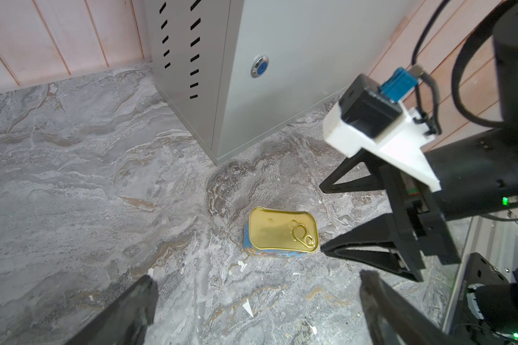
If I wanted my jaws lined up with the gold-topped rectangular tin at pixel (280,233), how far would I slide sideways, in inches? right by 1.4 inches
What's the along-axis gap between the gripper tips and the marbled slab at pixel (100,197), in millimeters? 187 millimeters
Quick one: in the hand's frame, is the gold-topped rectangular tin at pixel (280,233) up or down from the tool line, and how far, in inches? down by 4.7 inches
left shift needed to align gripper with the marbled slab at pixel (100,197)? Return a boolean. true
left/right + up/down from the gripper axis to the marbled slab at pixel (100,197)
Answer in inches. left by 8.6 inches, down by 3.3 inches
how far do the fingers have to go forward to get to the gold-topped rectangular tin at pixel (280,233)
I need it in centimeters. 15.4 centimeters
